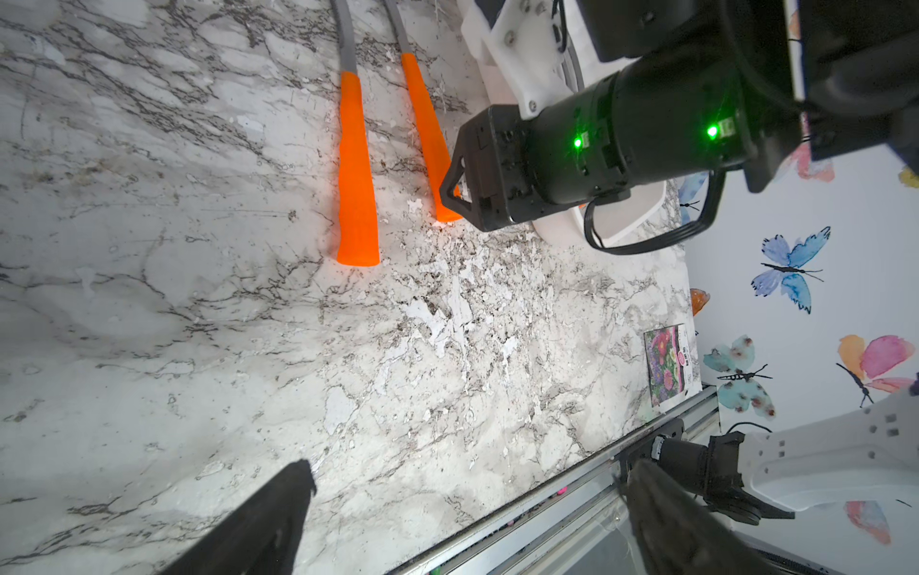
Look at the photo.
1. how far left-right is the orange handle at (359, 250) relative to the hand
Left by 7.7 cm
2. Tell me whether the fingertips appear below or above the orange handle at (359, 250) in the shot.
Below
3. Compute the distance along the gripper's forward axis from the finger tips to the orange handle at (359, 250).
Approximately 16.2 cm
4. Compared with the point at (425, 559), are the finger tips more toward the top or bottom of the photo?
Top
